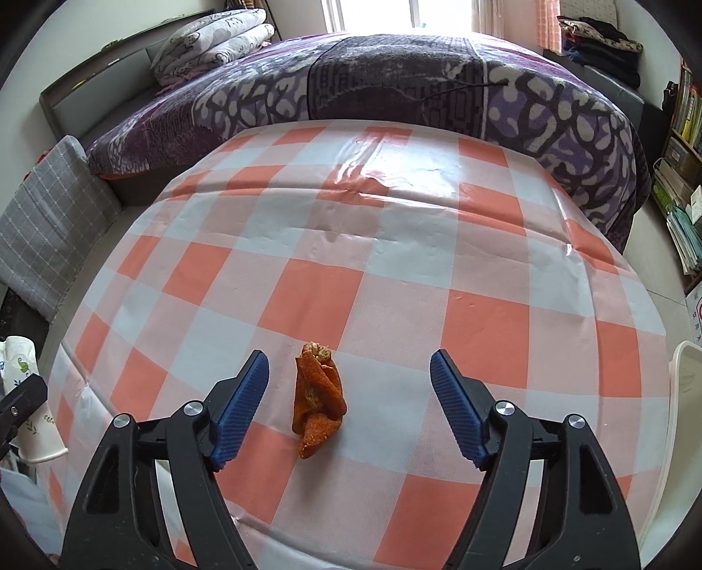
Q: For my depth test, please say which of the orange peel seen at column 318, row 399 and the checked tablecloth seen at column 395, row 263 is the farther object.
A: The checked tablecloth
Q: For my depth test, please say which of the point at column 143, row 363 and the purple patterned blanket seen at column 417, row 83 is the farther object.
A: The purple patterned blanket seen at column 417, row 83
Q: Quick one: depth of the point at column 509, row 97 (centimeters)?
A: Approximately 24.6cm
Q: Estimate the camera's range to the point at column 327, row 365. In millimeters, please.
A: Approximately 124mm
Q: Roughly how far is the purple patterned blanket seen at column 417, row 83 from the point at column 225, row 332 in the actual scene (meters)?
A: Approximately 0.368m
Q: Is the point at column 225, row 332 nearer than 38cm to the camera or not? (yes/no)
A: Yes
